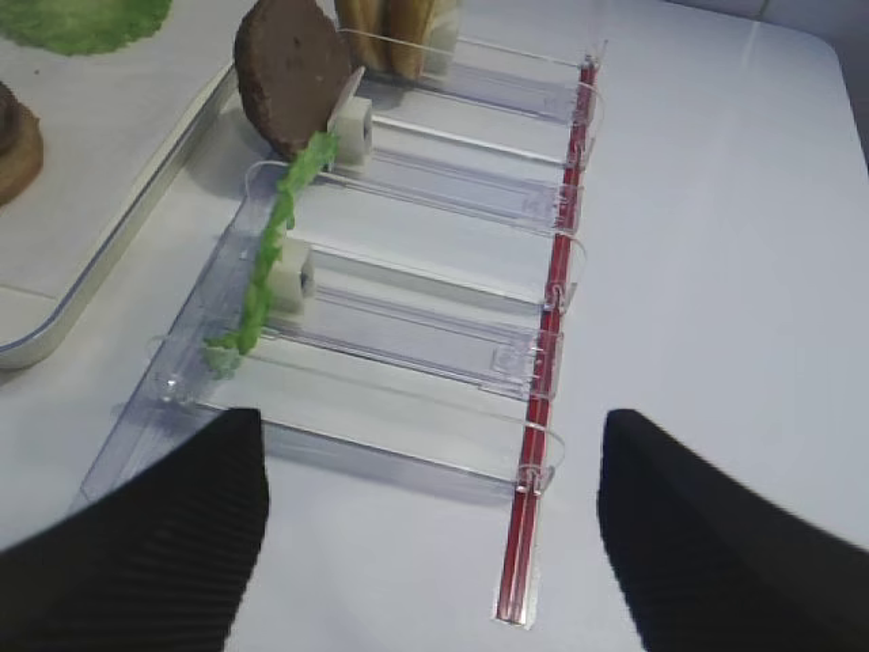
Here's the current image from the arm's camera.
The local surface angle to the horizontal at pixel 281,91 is 62 degrees.
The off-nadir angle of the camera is 35 degrees.
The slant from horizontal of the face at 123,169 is 1 degree.
